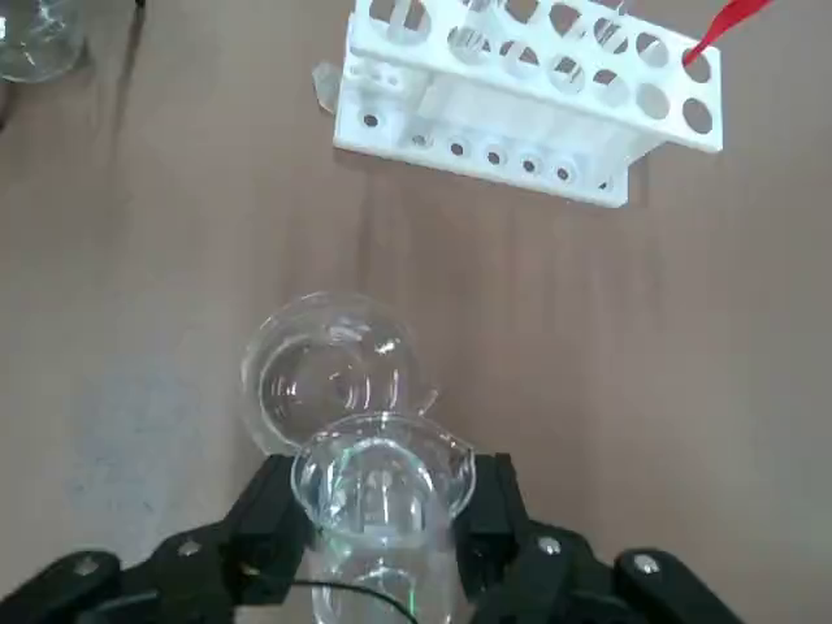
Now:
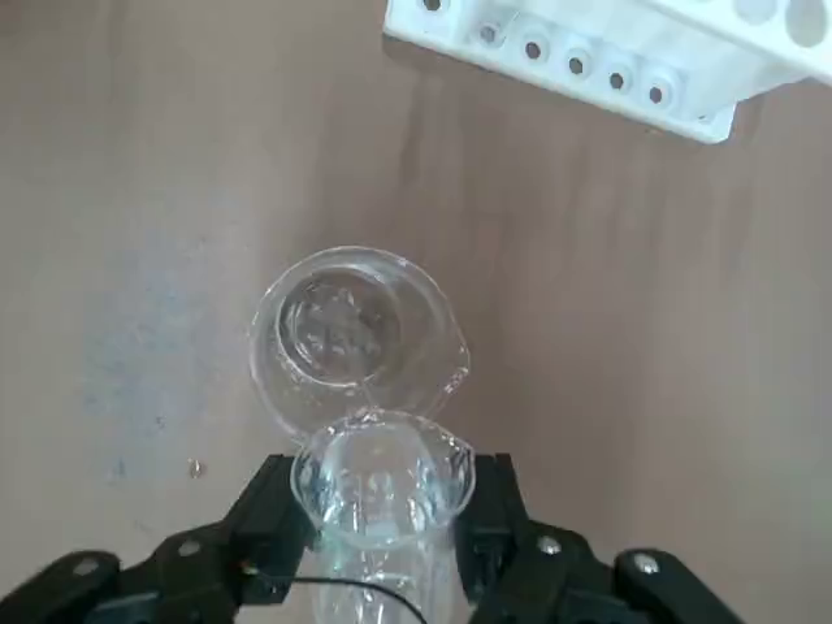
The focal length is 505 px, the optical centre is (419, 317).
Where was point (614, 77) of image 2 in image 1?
[526, 163]
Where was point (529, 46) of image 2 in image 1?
[454, 146]
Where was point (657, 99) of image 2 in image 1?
[564, 177]
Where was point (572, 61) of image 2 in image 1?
[490, 155]
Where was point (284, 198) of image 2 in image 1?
[259, 285]
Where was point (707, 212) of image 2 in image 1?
[627, 262]
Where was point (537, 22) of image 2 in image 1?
[457, 128]
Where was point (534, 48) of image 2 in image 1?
[458, 148]
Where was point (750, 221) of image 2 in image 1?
[665, 266]
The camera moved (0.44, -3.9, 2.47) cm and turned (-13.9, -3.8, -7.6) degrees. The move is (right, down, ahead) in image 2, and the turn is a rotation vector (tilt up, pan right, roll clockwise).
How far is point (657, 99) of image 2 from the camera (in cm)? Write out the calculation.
In image 1: (564, 177)
Lens distortion: small
Corrected for the turn = (564, 177) rotated by (13.9, 3.8, 7.6) degrees = (646, 54)
Disparity in y = 54 - 99 = -45 px
Pixels from centre = 54 - 317 = -263 px
Depth = (focal length × move down - pixels from centre × move ahead) / disparity = (505 × (-3.9) - (-263) × 2.47) / (-45) = (-1969.5 - (-649.61)) / (-45) = -1319.89 / (-45) = 29.3 cm
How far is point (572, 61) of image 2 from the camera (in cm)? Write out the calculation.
In image 1: (490, 155)
Lens distortion: small
Corrected for the turn = (490, 155) rotated by (13.9, 3.8, 7.6) degrees = (568, 17)
Disparity in y = 17 - 61 = -44 px
Pixels from centre = 17 - 317 = -300 px
Depth = (focal length × move down - pixels from centre × move ahead) / disparity = (505 × (-3.9) - (-300) × 2.47) / (-44) = (-1969.5 - (-741)) / (-44) = -1228.5 / (-44) = 27.9 cm
